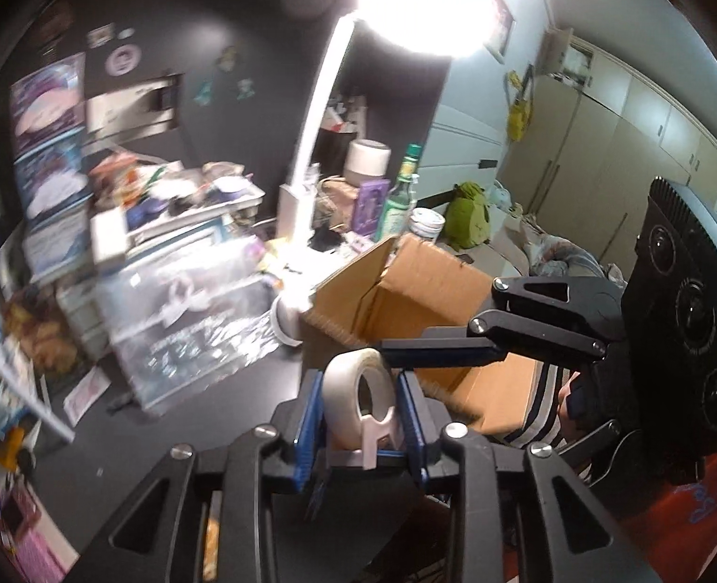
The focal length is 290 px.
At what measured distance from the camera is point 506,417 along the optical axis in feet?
0.579

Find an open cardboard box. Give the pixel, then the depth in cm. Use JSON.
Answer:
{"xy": [408, 295], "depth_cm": 33.8}

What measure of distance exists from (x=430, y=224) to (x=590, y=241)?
2.445 m

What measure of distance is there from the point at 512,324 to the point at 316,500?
0.844ft

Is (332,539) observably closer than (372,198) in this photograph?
Yes

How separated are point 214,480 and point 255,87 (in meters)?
0.579

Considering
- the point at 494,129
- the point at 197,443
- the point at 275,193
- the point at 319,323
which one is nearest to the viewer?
the point at 319,323

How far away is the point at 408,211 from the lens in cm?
55.4

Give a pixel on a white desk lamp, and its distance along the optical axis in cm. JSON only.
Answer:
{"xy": [307, 138], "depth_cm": 40.8}

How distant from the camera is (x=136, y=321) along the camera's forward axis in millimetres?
259

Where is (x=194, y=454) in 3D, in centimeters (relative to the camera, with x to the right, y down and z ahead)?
(-4.8, 4.7, 6.3)

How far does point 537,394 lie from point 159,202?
1.092 m

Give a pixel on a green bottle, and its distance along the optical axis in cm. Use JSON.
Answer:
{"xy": [401, 196], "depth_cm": 52.9}

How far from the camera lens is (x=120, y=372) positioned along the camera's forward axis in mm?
277

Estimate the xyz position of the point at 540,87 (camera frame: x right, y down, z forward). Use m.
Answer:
(1.599, -1.827, 1.673)

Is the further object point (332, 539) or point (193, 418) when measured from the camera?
point (193, 418)

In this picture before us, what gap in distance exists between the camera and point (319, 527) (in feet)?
0.709

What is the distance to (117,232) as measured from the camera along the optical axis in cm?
22.4

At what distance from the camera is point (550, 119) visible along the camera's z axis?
1.780 meters

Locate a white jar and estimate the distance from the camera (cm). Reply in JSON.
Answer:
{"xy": [427, 222], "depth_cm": 59.6}

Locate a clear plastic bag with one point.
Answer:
(193,332)

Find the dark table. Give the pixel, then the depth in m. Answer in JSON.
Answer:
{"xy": [197, 431], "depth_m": 0.263}

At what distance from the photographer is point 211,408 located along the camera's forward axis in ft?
0.951
